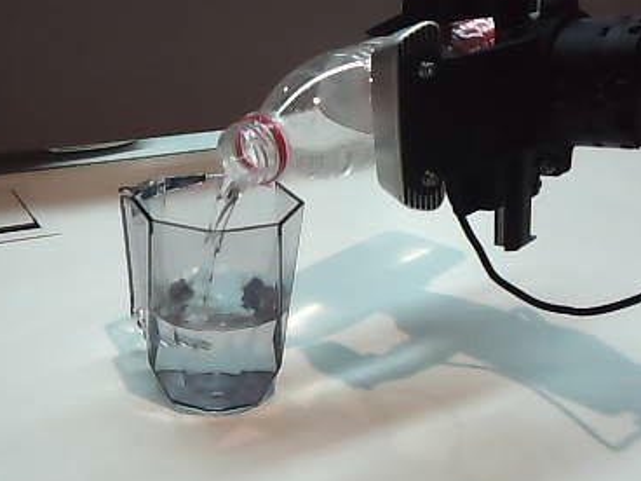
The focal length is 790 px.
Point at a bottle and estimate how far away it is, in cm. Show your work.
Position in the image: (309, 133)
Edge pixels: (220, 147), (370, 104)
Apparent size = √((370 − 220)² + (147 − 104)²) = 156 px
Real size ≈ 7.3 cm
Distance from the camera = focal length × real size / apparent size = 790 × 7.3 / 156 = 37.0 cm
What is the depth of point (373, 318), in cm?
49.9
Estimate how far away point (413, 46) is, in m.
0.333
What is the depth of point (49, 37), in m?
0.669
